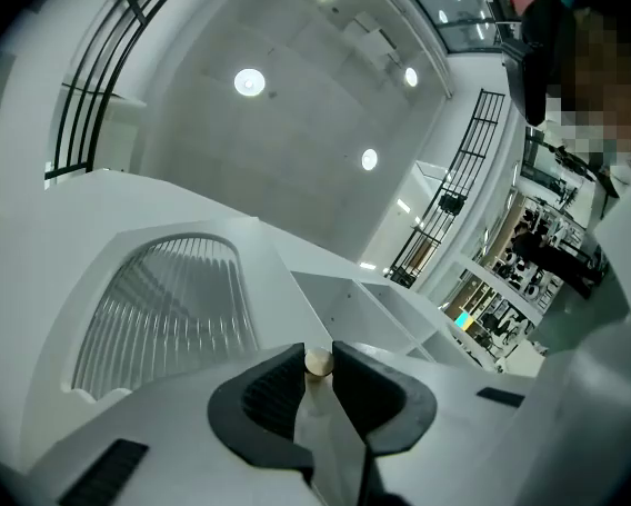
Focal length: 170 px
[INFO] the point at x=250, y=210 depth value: 4.4 m
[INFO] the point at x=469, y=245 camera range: 3.3 m
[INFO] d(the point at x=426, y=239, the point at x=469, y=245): 1.2 m
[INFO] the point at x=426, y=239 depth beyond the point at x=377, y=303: 3.6 m
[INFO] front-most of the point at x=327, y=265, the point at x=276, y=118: the point at x=327, y=265
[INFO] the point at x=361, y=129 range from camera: 4.2 m
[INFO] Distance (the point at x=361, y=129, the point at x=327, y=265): 4.8 m
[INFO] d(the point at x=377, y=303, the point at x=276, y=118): 4.6 m
